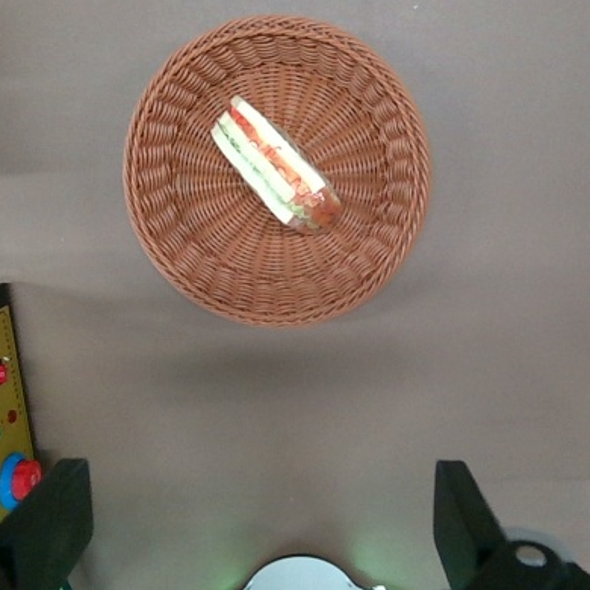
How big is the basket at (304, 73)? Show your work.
Real size ≈ 28.9 cm
Opposite edges: (276, 17), (276, 326)
Size in the image = 326 - 17 = 309 px
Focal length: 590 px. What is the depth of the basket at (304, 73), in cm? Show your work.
Depth = focal length * real size / size in the image = 590 * 28.9 / 309 = 55.2 cm
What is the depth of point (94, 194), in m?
0.61
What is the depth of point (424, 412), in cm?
67.6
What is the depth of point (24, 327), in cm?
64.6
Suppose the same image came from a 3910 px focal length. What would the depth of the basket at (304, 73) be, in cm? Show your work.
Depth = focal length * real size / size in the image = 3910 * 28.9 / 309 = 365.7 cm
